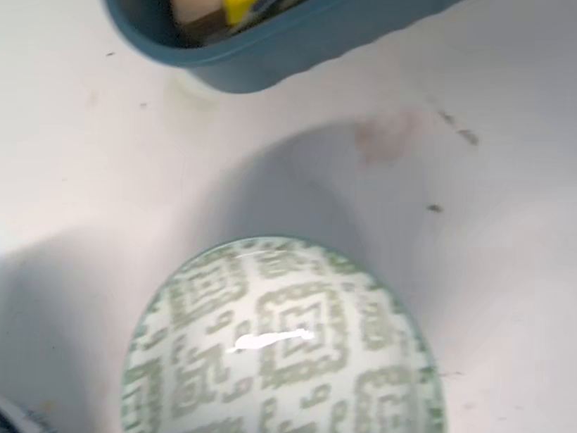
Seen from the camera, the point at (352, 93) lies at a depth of 23.9 centimeters.
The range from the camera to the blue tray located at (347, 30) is 21.5 centimeters.
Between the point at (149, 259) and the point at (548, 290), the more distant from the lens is the point at (149, 259).
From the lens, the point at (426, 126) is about 22.9 centimeters away.
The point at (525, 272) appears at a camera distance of 21.2 centimeters.
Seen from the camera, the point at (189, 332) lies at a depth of 20.7 centimeters.
